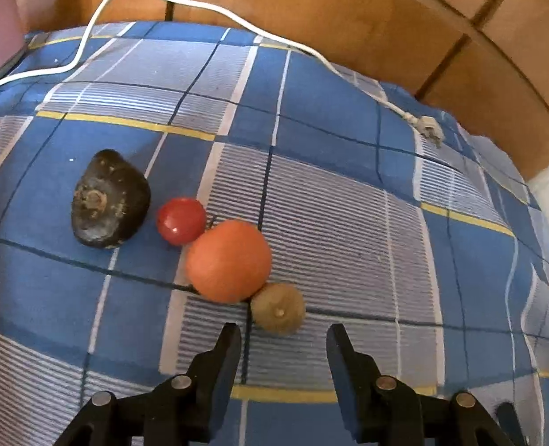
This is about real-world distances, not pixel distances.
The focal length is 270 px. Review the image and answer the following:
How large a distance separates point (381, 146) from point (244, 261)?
7.06 inches

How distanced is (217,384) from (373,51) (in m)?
0.406

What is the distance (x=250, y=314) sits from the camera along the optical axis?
131mm

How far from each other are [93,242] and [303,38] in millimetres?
347

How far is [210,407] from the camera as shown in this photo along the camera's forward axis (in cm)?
5.9

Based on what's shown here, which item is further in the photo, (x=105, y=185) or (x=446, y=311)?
(x=446, y=311)

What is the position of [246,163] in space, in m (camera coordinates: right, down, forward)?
(-0.019, -0.040, 0.180)

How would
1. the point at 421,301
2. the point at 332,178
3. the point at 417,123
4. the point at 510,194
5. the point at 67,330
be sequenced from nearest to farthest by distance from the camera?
the point at 67,330, the point at 421,301, the point at 332,178, the point at 417,123, the point at 510,194

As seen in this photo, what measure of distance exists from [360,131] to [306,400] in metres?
0.216

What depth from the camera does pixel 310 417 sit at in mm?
109

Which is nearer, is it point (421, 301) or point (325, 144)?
point (421, 301)

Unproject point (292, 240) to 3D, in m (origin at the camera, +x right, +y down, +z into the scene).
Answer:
(0.011, 0.010, 0.161)

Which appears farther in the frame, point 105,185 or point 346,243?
point 346,243

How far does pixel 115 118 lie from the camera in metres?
0.170

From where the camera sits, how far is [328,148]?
0.212m

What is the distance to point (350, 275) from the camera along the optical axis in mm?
159

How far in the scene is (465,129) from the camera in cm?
37.8

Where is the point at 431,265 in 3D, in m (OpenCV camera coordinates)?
(0.122, 0.030, 0.186)

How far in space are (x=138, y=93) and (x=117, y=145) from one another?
6.3 cm

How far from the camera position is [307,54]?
0.891 ft

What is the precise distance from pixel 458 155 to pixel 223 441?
39.7 centimetres

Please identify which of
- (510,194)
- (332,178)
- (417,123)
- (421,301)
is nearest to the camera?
(421,301)

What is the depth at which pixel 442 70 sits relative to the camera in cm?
30.5
